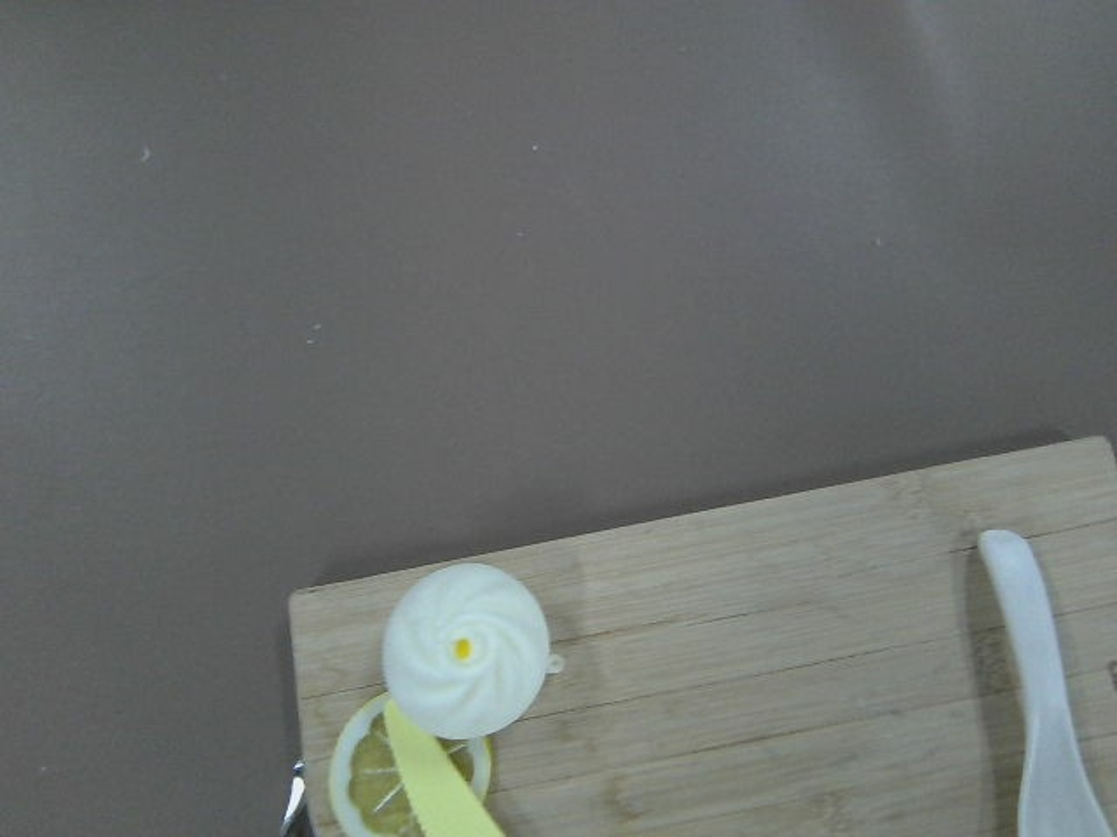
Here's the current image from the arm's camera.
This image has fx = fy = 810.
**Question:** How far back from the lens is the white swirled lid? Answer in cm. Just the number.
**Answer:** 26.9

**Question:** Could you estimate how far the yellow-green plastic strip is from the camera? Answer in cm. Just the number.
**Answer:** 28.7

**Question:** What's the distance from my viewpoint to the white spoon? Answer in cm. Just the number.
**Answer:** 28.2

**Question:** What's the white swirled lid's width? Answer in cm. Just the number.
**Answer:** 5.8

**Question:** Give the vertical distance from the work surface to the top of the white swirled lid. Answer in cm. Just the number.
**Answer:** 5.6

